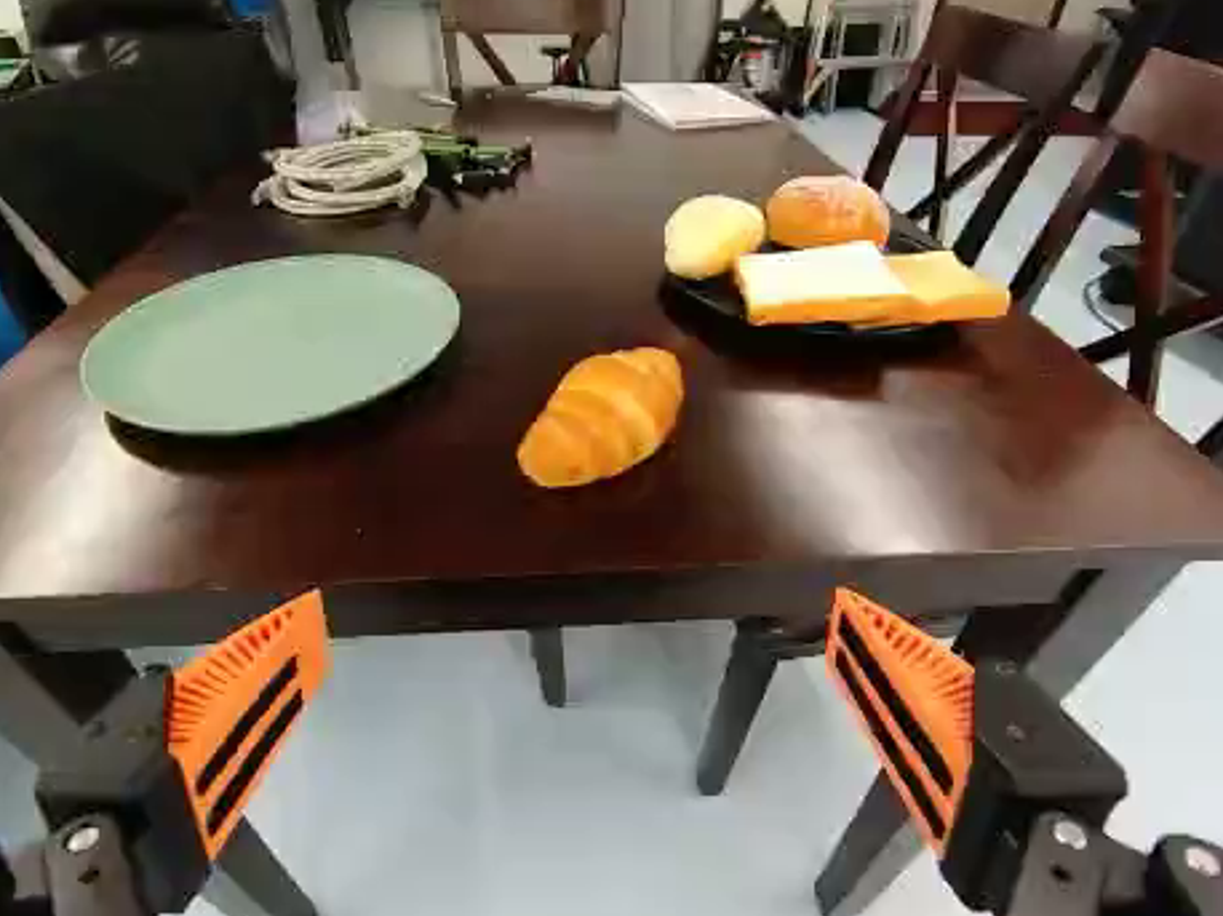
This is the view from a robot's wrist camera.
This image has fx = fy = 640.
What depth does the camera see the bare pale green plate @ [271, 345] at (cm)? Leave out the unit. 45.9
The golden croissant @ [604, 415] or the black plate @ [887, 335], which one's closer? golden croissant
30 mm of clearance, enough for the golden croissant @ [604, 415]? No
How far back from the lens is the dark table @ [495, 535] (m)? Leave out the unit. 0.325
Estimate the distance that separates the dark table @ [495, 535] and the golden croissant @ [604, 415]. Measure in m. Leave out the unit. 0.085
